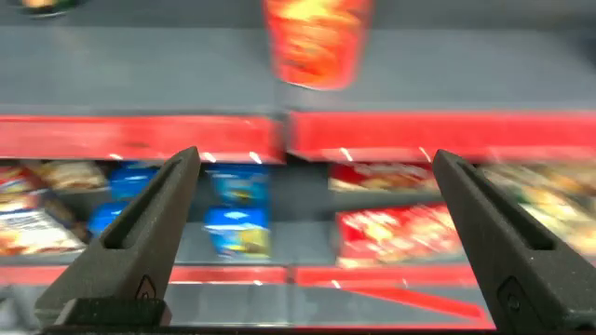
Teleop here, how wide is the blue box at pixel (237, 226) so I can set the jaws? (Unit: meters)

0.096 m

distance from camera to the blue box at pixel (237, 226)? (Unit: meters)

0.490 m

